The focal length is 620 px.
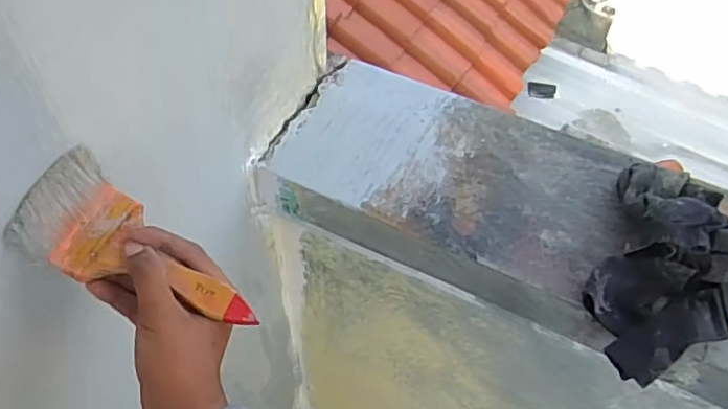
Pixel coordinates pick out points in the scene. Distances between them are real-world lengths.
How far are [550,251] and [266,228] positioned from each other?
1.188 ft

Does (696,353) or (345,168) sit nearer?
(696,353)

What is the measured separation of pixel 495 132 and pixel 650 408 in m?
0.380

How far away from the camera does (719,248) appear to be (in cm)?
59.6

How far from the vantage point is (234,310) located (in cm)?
41.3

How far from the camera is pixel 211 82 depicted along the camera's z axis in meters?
0.578

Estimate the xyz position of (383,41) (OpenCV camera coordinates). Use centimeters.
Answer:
(7.3, -62.2, 237.3)

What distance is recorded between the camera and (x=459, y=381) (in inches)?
36.95

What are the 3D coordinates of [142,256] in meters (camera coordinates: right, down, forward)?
(-0.149, 0.035, 0.414)

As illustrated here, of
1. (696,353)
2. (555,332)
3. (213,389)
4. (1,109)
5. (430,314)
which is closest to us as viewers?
(1,109)

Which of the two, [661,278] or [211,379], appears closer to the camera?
[211,379]

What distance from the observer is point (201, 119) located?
0.589m

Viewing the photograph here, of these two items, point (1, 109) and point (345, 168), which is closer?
point (1, 109)

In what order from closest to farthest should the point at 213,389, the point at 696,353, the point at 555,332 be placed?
the point at 213,389, the point at 696,353, the point at 555,332

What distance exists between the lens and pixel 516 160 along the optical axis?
2.370 ft

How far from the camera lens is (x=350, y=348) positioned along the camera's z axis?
1052mm

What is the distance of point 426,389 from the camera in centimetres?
102.0

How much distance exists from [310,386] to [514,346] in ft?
2.032

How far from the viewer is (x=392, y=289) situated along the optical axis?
0.838 metres

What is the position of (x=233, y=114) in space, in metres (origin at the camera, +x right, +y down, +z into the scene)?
(-0.133, -0.092, 0.631)

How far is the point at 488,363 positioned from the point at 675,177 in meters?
0.355

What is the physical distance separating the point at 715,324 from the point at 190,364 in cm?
45.9

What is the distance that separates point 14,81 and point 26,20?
0.119 ft
